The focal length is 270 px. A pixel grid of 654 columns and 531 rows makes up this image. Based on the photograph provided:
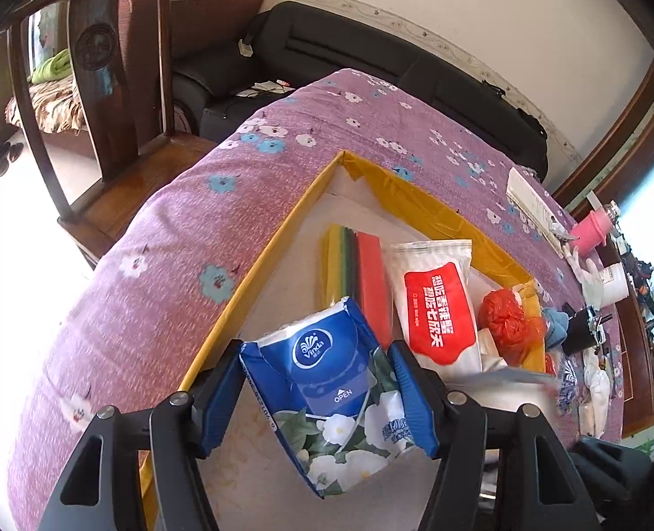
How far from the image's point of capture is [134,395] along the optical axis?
0.10 m

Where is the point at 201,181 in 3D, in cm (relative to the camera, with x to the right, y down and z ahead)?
(-9.4, -6.4, 18.0)

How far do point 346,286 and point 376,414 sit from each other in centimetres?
8.0

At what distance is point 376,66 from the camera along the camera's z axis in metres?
1.07

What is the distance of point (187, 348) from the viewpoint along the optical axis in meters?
0.12

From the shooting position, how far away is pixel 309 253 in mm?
176

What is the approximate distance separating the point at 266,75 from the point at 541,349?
1.50m

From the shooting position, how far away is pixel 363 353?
10.6 centimetres

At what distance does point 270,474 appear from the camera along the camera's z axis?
10.3 centimetres

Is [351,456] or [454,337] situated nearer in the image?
[351,456]

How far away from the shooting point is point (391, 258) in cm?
19.3

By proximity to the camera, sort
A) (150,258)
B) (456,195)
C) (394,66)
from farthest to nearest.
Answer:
(394,66)
(456,195)
(150,258)

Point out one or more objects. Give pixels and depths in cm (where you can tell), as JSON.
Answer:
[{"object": "red plastic bag", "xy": [508, 316], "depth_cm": 18.5}, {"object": "wooden chair", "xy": [100, 110]}, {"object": "red label", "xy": [438, 303], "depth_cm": 15.6}, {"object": "black sofa", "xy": [363, 45], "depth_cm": 101.3}, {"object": "yellow-rimmed tray", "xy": [249, 277], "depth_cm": 12.0}, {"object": "purple flowered cloth", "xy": [153, 259], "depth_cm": 13.6}]

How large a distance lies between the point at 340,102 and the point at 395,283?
11.88 inches

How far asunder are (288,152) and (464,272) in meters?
0.18

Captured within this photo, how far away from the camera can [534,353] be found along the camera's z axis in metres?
0.18

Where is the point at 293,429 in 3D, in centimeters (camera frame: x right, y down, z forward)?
(-1.3, 6.4, 9.1)

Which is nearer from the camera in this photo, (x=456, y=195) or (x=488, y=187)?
(x=456, y=195)
